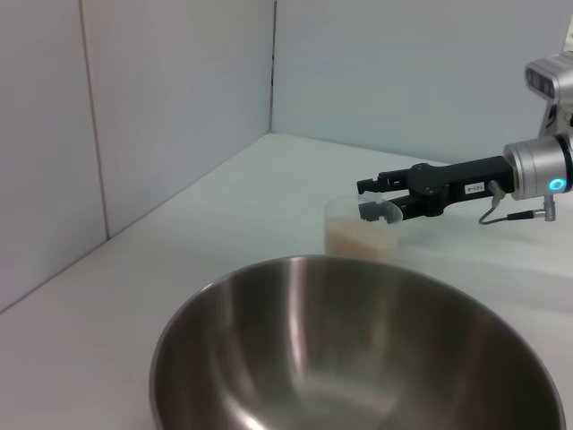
1. For this image, determine the depth of point (x=551, y=359). (in inches) Answer in JSON.
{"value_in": 17.3}
2. How far back from the lens is point (x=283, y=88) (inches)? Answer in JSON.
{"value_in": 33.2}
3. Please compare point (x=451, y=362) and point (x=213, y=259) and say which is nearer to the camera. Answer in JSON.
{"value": "point (x=451, y=362)"}
4. Of point (x=440, y=120) and point (x=254, y=256), which lies nearer to the camera? Answer in JSON.
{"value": "point (x=254, y=256)"}
5. What is the Euclidean distance between point (x=213, y=259) and point (x=283, y=88) (inches)? Answer in JSON.
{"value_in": 15.3}
